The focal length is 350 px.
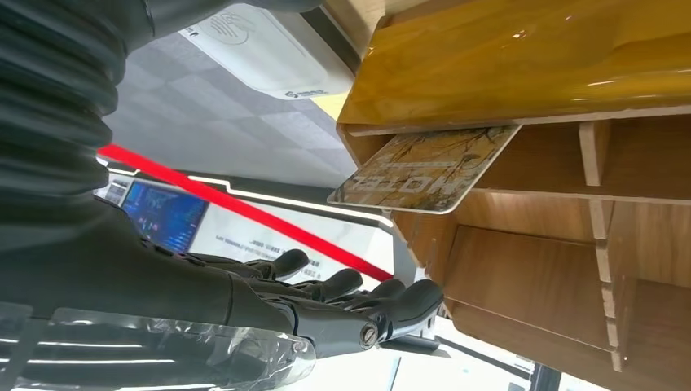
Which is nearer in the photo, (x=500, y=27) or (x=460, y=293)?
(x=500, y=27)

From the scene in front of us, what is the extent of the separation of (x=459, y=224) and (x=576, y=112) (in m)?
0.153

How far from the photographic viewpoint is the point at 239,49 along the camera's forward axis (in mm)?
202

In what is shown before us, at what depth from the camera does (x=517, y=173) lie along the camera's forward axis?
0.131 metres

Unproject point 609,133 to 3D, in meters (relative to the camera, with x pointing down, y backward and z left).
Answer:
(-0.022, -0.114, -0.087)

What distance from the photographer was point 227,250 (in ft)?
15.144

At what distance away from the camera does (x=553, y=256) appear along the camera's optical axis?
7.80 inches

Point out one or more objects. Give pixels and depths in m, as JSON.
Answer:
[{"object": "tray", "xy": [529, 269], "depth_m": 0.204}, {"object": "patterned key card marked HOTEL", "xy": [424, 171], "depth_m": 0.112}]

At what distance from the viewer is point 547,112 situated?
101 mm

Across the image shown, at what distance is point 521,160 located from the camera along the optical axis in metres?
0.133

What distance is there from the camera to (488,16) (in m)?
0.132

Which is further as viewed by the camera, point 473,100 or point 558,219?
point 558,219

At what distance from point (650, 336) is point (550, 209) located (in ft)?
0.256

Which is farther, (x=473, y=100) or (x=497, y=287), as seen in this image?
(x=497, y=287)

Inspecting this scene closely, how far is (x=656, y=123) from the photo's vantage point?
110 mm

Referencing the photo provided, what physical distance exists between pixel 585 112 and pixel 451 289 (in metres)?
0.157

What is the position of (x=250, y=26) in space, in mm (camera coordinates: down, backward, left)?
(-89, -178, 48)

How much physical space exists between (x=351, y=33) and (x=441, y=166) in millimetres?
126
